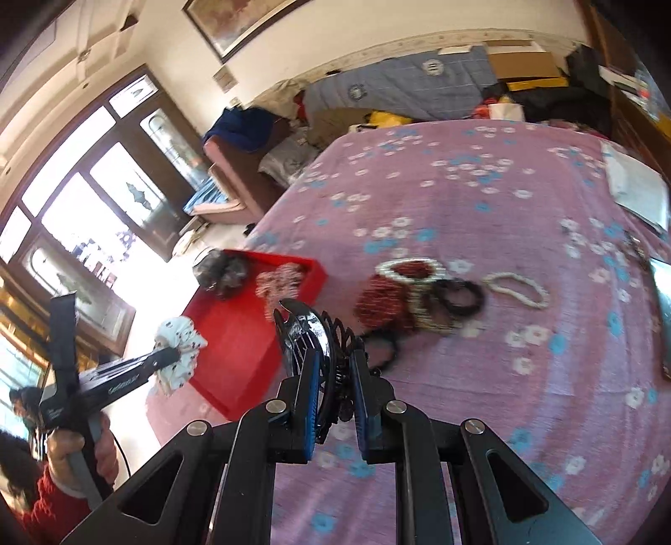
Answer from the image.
the red dotted scrunchie @ x=386, y=301 → the tray @ x=235, y=335 length:
234 millimetres
d(the pink flowered bedspread @ x=503, y=201, the surface at x=185, y=411):
572 millimetres
the surface at x=521, y=262 depth:
238 millimetres
Distance (the surface at x=195, y=217, the surface at x=368, y=398):
3360 millimetres
